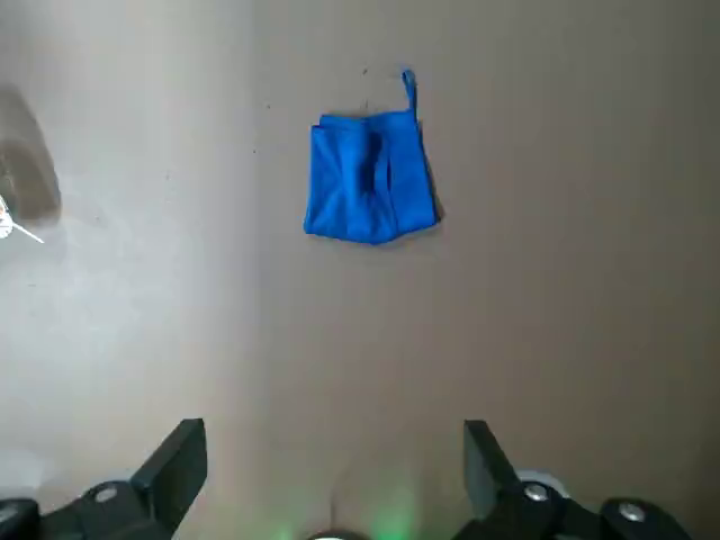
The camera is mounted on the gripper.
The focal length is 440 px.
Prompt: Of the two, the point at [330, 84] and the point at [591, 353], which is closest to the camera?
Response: The point at [330, 84].

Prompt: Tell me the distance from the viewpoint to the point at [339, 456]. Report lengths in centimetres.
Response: Roughly 64.2 centimeters from the viewpoint.

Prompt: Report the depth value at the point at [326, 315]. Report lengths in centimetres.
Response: About 58.7 centimeters.

